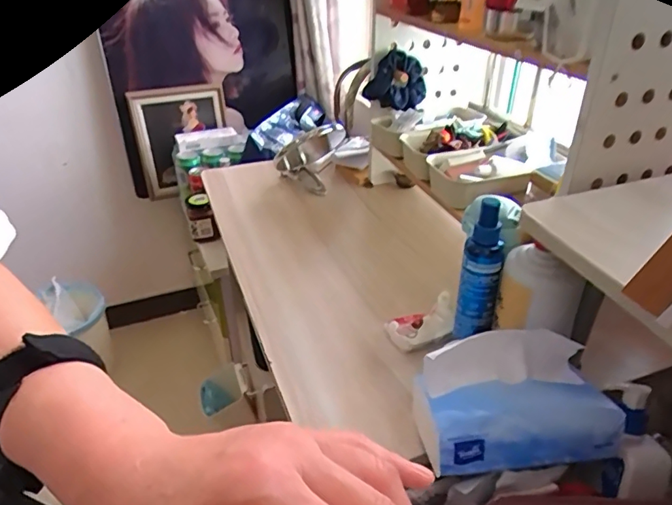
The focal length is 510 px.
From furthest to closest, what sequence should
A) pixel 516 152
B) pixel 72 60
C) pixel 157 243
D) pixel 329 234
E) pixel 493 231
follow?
1. pixel 157 243
2. pixel 72 60
3. pixel 329 234
4. pixel 516 152
5. pixel 493 231

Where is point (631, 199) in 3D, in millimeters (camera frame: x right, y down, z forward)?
(292, -52, 500)

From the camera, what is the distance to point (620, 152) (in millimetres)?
642

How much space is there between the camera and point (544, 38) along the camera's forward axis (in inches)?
20.66

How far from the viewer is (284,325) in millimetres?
667

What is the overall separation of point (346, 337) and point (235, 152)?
3.107ft

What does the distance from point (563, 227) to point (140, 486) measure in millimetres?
395

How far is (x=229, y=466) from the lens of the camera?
187mm

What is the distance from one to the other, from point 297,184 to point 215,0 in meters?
0.76

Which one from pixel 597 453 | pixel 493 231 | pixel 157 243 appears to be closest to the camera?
pixel 597 453

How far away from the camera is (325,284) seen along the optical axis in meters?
0.76

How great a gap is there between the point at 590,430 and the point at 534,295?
5.10 inches

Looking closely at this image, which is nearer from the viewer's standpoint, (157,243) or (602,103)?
(602,103)

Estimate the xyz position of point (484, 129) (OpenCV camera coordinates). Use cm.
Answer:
(26.7, -22.1, 91.2)

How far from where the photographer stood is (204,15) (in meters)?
1.47

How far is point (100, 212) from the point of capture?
5.154ft

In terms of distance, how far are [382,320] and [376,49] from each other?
52.7cm

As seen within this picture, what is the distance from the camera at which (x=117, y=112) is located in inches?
59.72

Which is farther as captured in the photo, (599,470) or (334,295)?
(334,295)

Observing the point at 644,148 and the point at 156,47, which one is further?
the point at 156,47

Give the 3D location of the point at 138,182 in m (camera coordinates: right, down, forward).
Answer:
(-0.616, -0.220, 1.586)

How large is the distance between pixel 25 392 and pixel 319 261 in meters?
0.59

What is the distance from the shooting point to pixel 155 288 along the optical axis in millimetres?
1650
